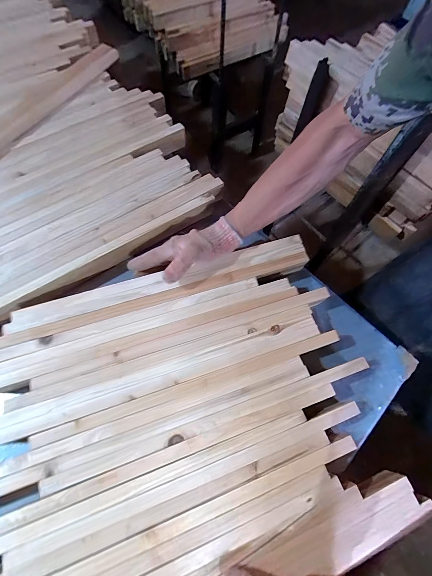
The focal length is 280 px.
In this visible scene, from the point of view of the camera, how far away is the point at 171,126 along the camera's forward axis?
61.2 cm

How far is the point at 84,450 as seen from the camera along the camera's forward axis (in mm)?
375

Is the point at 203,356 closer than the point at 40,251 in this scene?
Yes

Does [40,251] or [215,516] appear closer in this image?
[215,516]

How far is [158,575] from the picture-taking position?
327 mm

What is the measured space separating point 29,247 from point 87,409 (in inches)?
11.53

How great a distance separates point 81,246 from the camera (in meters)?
0.491

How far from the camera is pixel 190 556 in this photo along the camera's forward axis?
0.335m

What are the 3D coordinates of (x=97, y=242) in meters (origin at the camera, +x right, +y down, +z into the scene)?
(-0.209, -0.081, 0.497)

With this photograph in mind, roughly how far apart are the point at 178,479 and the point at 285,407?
0.570ft

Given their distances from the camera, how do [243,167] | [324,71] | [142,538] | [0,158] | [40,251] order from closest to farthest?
[142,538] < [40,251] < [0,158] < [324,71] < [243,167]

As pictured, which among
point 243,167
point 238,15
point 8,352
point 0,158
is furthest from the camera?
point 243,167

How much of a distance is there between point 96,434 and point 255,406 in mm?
223

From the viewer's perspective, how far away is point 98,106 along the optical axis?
2.037ft

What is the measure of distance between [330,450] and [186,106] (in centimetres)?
198.6

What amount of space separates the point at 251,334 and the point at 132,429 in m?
0.219

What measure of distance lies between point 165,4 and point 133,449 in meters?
1.496

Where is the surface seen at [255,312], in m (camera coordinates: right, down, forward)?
(0.064, 0.040, 0.462)

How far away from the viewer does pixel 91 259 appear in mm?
483

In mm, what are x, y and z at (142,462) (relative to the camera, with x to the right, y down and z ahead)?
(-97, 231, 372)

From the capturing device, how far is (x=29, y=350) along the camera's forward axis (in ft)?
1.373

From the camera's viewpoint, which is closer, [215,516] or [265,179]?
[215,516]

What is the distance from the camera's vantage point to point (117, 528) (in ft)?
1.121
